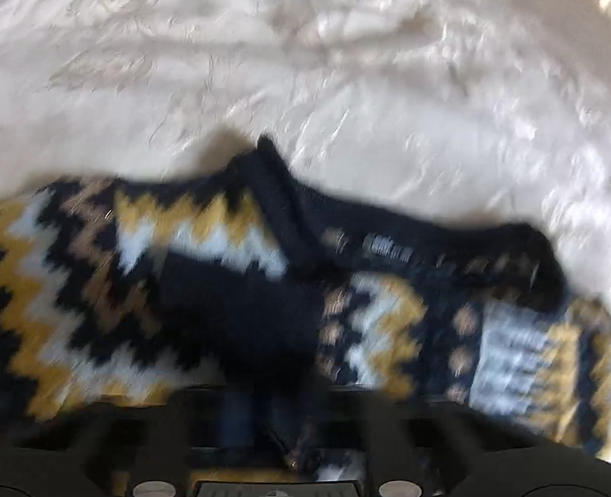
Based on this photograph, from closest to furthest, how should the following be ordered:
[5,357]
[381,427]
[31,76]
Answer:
[381,427]
[5,357]
[31,76]

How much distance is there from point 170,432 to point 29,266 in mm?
102

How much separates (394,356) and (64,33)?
10.17 inches

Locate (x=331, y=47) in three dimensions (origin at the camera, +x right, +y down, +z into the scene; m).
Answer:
(0.020, -0.143, 0.273)

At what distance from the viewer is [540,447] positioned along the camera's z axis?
0.07 m

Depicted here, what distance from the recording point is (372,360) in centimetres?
16.4

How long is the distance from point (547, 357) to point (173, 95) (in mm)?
240

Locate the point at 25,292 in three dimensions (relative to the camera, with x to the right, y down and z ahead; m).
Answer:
(-0.103, 0.015, 0.129)

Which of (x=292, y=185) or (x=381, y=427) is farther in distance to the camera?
(x=292, y=185)

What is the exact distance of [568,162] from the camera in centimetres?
31.8

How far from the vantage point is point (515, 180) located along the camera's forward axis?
26.5 centimetres

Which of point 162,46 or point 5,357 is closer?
point 5,357

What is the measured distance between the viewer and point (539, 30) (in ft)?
1.75

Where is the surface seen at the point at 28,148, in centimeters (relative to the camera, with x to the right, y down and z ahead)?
(-12.5, -4.8, 15.6)

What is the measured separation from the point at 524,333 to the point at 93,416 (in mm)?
192

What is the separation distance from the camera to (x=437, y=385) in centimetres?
16.7

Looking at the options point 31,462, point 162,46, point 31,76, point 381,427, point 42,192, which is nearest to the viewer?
point 31,462

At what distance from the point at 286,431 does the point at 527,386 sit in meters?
0.13

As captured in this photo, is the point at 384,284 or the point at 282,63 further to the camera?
the point at 282,63

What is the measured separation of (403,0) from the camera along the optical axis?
0.37 meters

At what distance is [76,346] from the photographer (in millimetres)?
129

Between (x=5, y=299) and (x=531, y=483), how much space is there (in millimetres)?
168

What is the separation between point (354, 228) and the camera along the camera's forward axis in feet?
0.64
